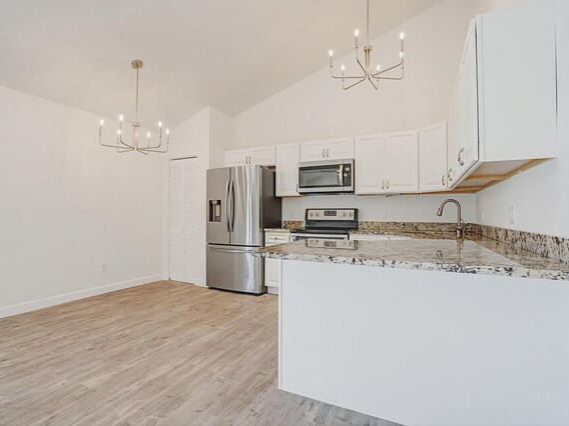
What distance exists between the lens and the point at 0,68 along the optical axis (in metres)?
3.04

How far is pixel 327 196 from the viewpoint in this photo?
15.3ft

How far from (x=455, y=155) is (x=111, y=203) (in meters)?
4.40

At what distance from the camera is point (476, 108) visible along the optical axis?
1563mm

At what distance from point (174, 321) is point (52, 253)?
1.95m

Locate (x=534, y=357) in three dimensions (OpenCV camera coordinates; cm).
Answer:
(106, 61, 137)

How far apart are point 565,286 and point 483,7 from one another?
118 inches

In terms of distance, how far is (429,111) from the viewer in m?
4.12

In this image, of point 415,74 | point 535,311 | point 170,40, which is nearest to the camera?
point 535,311

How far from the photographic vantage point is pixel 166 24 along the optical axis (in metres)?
3.10

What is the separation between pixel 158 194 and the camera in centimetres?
532

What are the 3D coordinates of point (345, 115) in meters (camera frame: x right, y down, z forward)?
(0.88, -1.43, 4.61)

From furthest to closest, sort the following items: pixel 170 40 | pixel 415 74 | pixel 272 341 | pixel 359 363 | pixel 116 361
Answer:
pixel 415 74 > pixel 170 40 > pixel 272 341 > pixel 116 361 > pixel 359 363

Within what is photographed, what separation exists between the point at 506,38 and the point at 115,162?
4.70 metres

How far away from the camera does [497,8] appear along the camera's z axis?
93.0 inches

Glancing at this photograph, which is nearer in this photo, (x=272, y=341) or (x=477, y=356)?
(x=477, y=356)

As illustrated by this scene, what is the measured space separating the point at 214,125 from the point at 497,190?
153 inches

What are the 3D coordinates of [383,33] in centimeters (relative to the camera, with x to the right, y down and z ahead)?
(136, -250, 441)

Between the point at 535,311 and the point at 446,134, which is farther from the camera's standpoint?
the point at 446,134

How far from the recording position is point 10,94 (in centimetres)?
335

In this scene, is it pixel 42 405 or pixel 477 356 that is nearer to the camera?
pixel 477 356

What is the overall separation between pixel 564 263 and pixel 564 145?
1.67 ft

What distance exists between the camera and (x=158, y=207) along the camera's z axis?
17.5 feet
